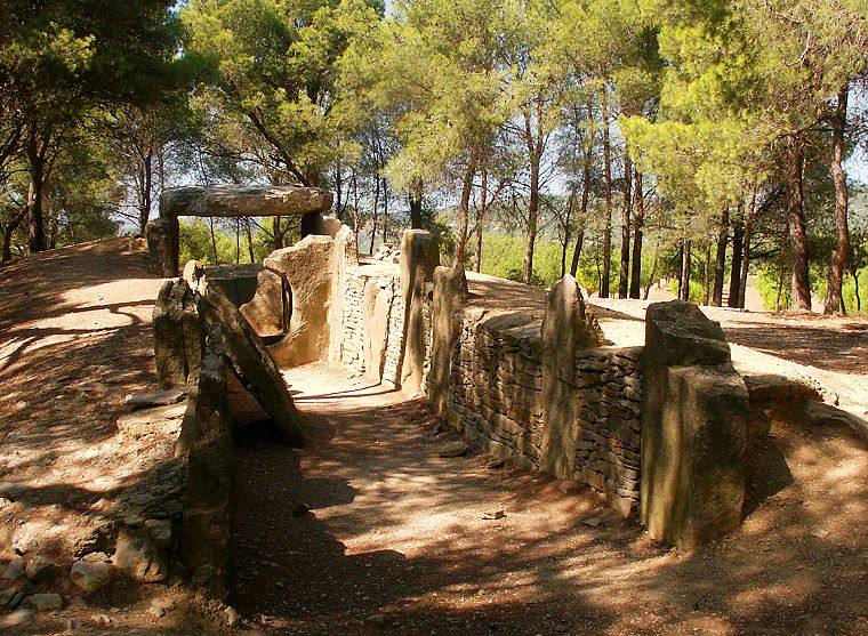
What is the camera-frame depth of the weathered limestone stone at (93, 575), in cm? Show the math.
Opposite edges: (69, 576), (111, 576)
Physical span across the line of sight ≈ 23.5 cm
Span in the image = 111 − 69 = 42 px
Focal length ≈ 800 px
Depth = focal length × physical span ÷ span in the image = 800 × 23.5 ÷ 42 = 447.6 cm
